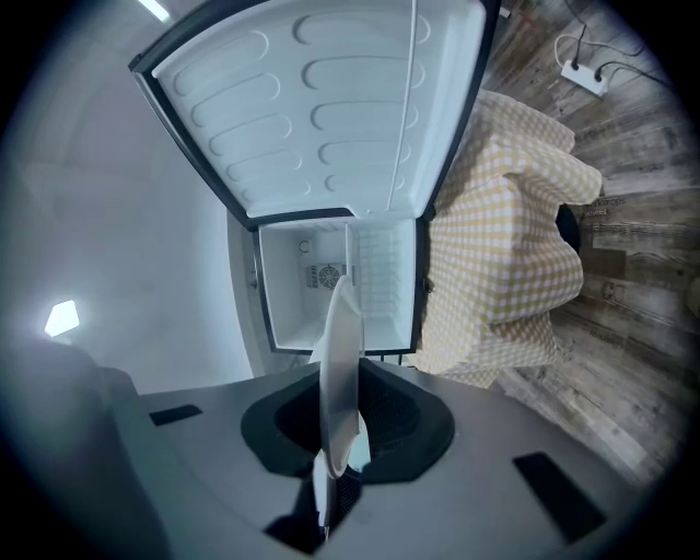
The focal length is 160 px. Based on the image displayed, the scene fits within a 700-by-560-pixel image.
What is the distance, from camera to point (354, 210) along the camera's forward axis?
30.5cm

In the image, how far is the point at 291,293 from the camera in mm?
593

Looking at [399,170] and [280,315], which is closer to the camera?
[399,170]

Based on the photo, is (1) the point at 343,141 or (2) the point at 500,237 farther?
(1) the point at 343,141

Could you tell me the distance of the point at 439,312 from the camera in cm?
36.6

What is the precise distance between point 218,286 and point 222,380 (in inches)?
50.19

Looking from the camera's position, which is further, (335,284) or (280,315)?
(335,284)

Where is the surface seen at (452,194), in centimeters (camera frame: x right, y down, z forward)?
(20.4, -17.0, 27.6)

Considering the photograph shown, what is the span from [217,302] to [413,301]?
1.82m

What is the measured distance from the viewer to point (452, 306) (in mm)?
308

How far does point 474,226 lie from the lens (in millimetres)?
227

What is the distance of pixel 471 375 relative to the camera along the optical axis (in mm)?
392

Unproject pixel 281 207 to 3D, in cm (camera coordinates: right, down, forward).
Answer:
(-14.5, -15.6, 32.4)

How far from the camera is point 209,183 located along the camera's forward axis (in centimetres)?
23.5

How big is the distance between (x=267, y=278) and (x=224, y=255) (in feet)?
4.28

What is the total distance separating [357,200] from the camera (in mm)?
308

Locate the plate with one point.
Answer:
[341, 377]

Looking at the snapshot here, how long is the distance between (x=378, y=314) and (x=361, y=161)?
0.55 metres
